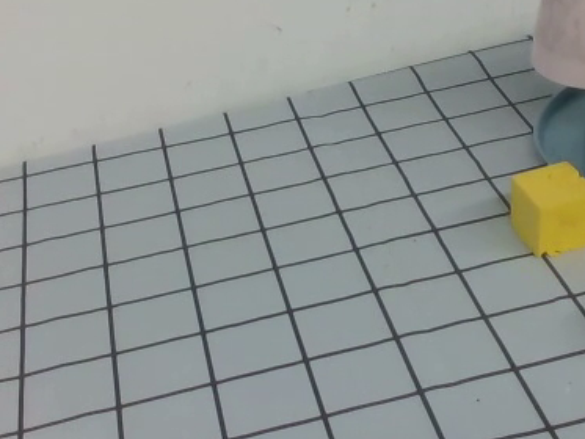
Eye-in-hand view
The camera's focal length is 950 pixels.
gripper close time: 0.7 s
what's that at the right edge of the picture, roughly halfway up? a yellow block
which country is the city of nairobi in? kenya
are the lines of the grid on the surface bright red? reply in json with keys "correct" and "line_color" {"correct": false, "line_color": "dark grey or black"}
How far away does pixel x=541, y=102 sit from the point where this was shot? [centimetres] 67.7
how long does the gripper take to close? the gripper takes 0.7 s to close.
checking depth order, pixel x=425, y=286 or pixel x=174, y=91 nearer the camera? pixel x=425, y=286
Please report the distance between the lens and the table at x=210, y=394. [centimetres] 47.8
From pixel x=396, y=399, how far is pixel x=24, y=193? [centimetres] 32.4
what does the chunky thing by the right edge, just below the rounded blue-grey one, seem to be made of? it looks like it's made of foam or something similar.
